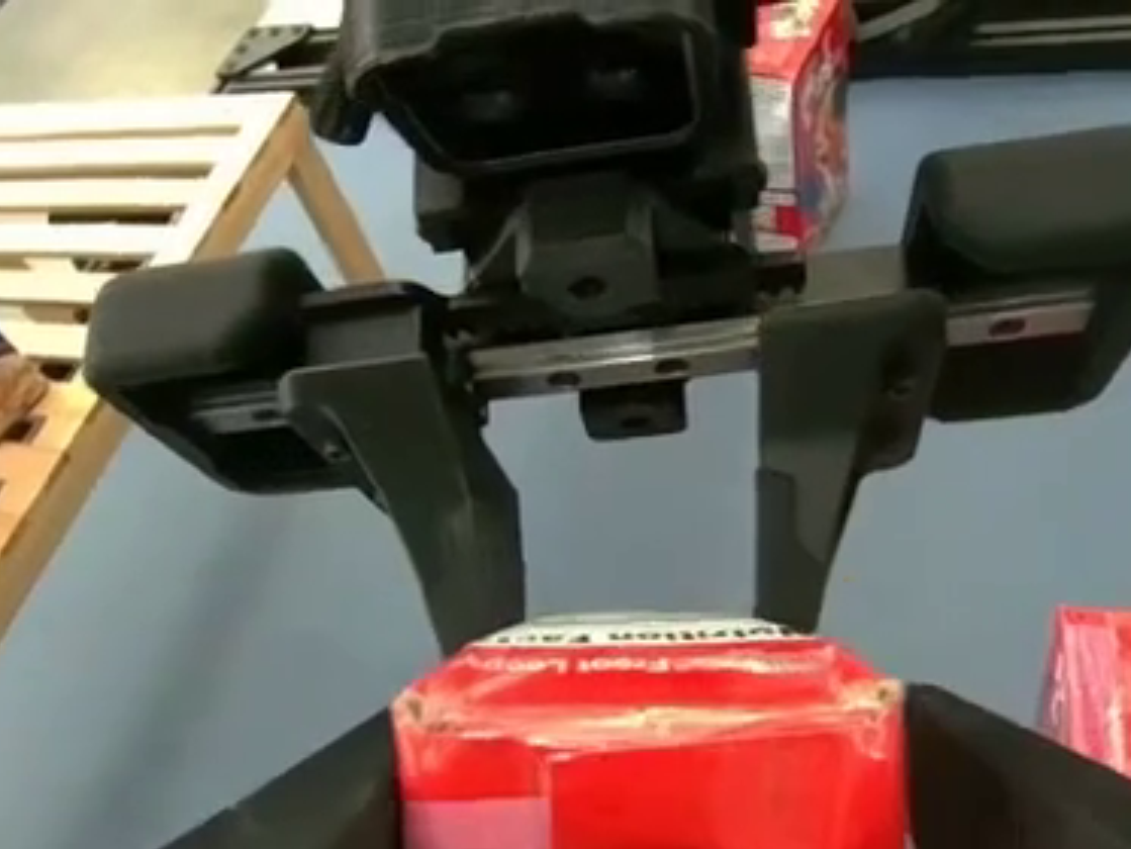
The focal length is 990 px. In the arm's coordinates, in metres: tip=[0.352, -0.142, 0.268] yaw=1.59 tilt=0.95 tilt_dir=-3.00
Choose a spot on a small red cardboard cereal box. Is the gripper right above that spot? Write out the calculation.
Small red cardboard cereal box: pixel (653, 759)
Going straight down, the gripper lands at: (681, 726)
Gap right in the picture ≈ 0.001 m
Gap up in the picture ≈ -0.016 m
Picture right, in the arm's axes = (cos(yaw), sin(yaw)) = (cos(1.59), sin(1.59)) = (-0.019, 1.000)
Picture up, in the arm's axes = (-sin(yaw), cos(yaw)) = (-1.000, -0.019)
Move = gap right * picture right + gap up * picture up = 0.001 * (-0.019, 1.000) + (-0.016) * (-1.000, -0.019) = (0.016, 0.001) m
Goal = tip + move = (0.352, -0.142) + (0.016, 0.001) = (0.368, -0.141) m
Distance to move = sqrt(0.016^2 + 0.001^2) = 0.016 m
Lined up (within 0.02 m)? 0.016 < 0.02, so yes
